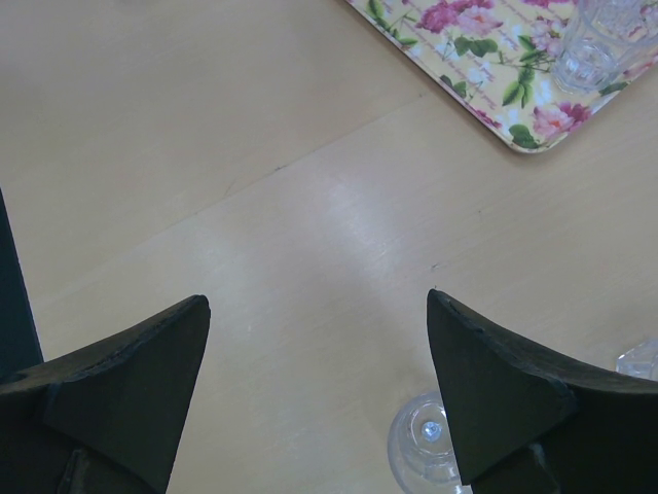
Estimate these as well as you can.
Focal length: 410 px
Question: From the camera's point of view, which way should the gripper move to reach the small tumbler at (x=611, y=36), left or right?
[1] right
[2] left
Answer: 1

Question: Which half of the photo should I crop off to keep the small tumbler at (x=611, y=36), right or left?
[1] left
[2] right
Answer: 1

